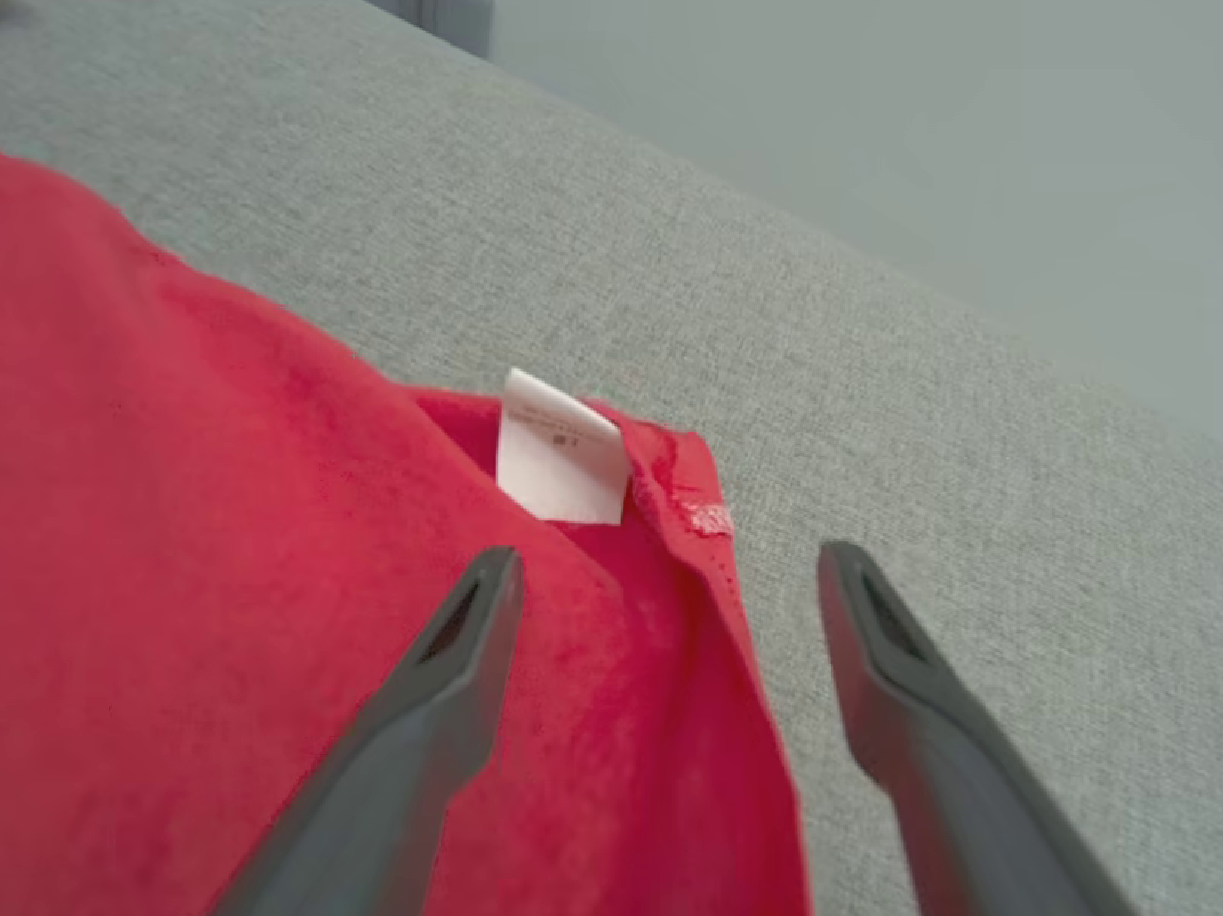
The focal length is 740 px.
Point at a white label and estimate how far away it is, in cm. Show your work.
Location: (560, 449)
Opposite edges: (498, 441), (627, 456)
Size in pixels = √((627 − 498)² + (456 − 441)²) = 130 px
Actual size ≈ 2.5 cm
Distance = focal length × actual size / size in pixels = 740 × 2.5 / 130 = 14.2 cm
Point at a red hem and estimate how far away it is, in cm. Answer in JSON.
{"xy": [729, 645], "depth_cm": 13.5}
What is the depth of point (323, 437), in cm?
13.4
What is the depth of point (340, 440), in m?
0.134
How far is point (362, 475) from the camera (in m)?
0.133
